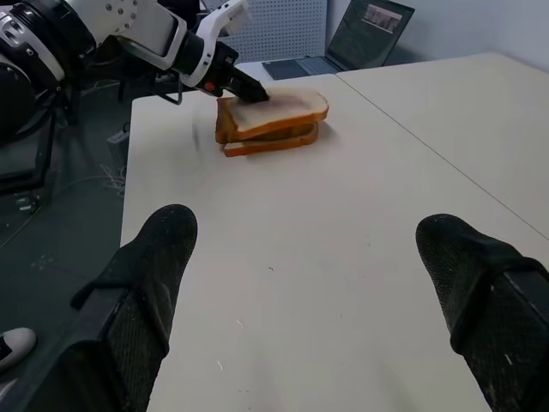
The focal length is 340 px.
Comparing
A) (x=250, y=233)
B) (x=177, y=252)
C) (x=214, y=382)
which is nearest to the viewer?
(x=177, y=252)

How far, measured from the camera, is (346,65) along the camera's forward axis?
41.91 inches

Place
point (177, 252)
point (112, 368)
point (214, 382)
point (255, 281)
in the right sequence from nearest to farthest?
point (112, 368) < point (177, 252) < point (214, 382) < point (255, 281)

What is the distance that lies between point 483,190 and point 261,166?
0.818 ft

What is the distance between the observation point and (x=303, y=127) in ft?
1.45

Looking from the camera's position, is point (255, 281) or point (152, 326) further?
point (255, 281)

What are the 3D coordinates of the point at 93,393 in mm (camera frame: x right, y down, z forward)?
(-30, 32, 58)

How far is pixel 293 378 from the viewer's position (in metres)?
0.22

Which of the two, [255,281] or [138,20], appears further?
[138,20]

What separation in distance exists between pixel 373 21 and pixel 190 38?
805 mm

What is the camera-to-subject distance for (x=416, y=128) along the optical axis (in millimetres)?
479

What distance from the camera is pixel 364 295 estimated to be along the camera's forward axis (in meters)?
0.26

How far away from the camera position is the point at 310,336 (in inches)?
9.41

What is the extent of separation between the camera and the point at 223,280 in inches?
11.00

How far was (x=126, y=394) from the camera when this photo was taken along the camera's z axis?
63mm

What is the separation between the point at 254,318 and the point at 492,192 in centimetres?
29.2

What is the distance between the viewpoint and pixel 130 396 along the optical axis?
0.06m

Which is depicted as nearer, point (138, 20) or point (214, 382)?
point (214, 382)

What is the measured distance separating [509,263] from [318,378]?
0.18m

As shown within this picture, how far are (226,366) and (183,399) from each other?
32 mm

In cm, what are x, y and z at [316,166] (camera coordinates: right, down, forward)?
(5.7, -4.9, 40.9)

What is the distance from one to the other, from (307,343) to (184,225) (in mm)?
174

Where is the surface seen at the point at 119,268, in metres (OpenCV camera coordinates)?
(-0.031, 0.013, 0.070)
